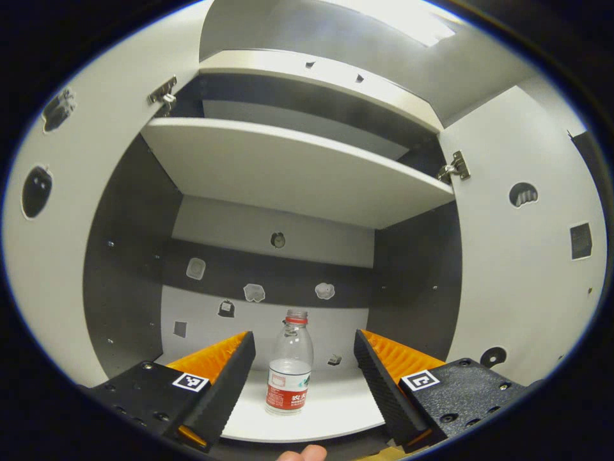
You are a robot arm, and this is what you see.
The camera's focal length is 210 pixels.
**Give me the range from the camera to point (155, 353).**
25.7 centimetres

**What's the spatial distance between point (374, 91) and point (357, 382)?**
69.5 centimetres

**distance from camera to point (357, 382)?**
33.9 centimetres

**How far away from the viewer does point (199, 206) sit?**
40.9 centimetres

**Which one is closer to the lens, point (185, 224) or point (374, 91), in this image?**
Point (374, 91)

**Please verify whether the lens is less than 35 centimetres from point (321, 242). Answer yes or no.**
No

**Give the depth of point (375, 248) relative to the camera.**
49.7 centimetres

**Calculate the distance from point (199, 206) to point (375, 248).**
43.6 centimetres

